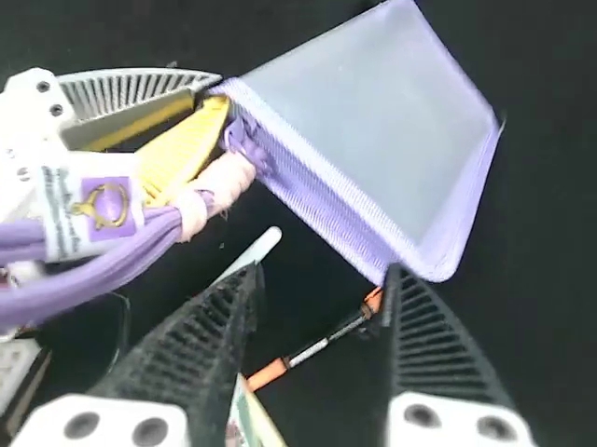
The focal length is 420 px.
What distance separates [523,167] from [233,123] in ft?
0.851

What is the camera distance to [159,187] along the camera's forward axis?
0.512ft

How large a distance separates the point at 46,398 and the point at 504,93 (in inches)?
15.80

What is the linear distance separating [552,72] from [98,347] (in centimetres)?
40.2

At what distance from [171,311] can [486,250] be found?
0.240m

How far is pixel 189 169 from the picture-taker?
0.533 feet

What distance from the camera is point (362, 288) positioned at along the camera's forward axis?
1.024 ft

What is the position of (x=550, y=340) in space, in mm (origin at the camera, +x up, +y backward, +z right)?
(-93, -329, 200)

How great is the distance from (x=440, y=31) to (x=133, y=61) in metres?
0.233

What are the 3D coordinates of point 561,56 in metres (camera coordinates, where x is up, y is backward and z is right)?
(0.134, -0.342, 0.217)

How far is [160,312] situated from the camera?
0.294m

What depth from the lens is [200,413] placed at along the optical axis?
8.2cm

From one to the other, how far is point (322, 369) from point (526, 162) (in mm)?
226

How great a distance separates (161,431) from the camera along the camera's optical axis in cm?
7.4

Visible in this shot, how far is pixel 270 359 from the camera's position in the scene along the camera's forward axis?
30.1 cm

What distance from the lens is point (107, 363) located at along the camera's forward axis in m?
0.288

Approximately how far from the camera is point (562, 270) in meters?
0.333

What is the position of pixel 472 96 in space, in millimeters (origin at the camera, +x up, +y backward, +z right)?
(96, -325, 138)
